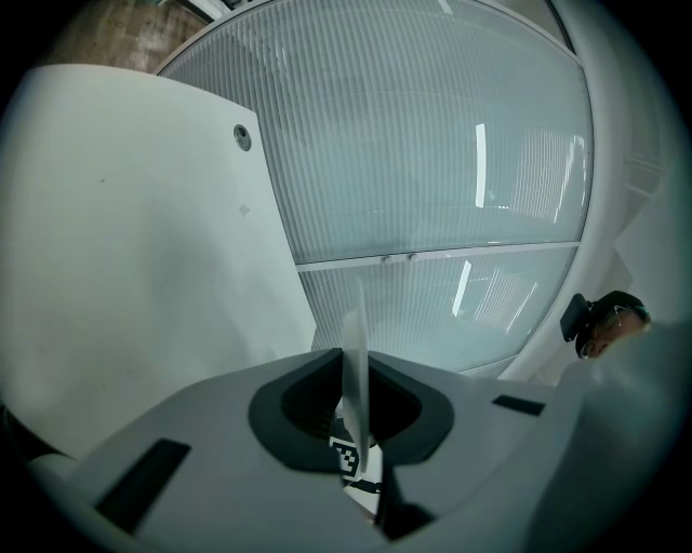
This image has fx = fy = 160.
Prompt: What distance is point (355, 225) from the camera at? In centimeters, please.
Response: ~56 cm

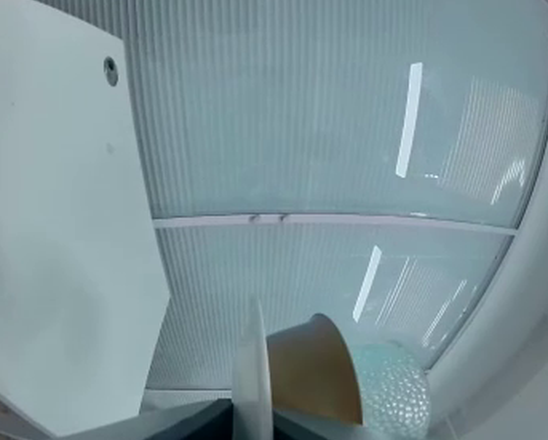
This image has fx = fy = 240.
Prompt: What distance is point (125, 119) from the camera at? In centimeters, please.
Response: ~53 cm

